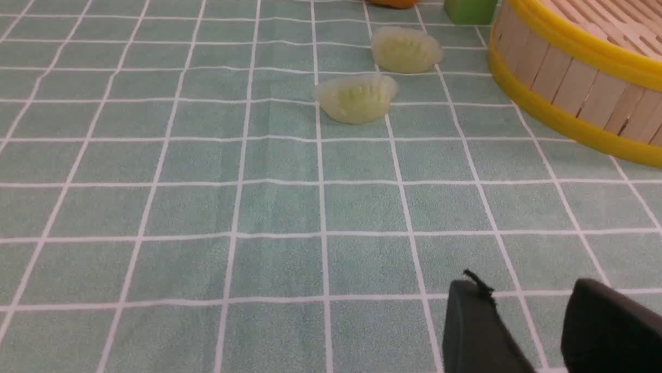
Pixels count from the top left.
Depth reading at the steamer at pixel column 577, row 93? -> 311mm
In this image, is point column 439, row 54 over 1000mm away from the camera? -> no
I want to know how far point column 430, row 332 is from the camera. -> 223mm
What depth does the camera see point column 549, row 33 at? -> 310mm
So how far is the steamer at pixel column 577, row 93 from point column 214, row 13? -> 293mm
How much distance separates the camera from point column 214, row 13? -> 426mm
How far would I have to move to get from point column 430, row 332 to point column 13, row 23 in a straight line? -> 401mm
